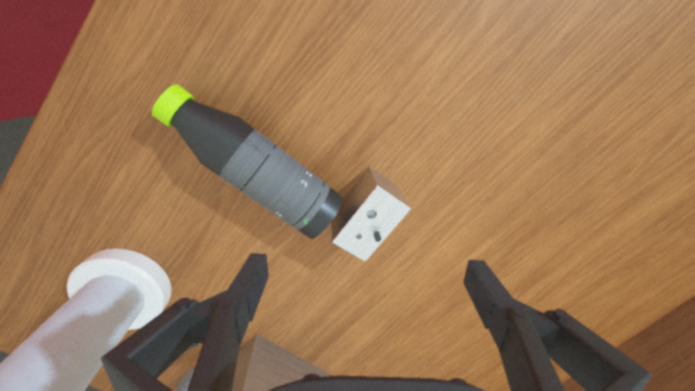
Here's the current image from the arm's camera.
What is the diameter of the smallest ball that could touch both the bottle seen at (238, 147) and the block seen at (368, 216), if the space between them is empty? approximately 0.9 cm
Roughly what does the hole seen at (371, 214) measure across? approximately 0.9 cm
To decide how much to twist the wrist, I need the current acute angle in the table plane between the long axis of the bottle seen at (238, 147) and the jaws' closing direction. approximately 40°
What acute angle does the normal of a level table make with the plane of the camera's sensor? approximately 66°
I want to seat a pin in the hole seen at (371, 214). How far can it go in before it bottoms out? approximately 0.6 cm
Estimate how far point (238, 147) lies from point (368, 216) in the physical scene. approximately 11.7 cm
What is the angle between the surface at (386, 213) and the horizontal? approximately 0°
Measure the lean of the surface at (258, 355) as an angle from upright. approximately 0°
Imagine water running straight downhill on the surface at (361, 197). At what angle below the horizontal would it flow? approximately 89°
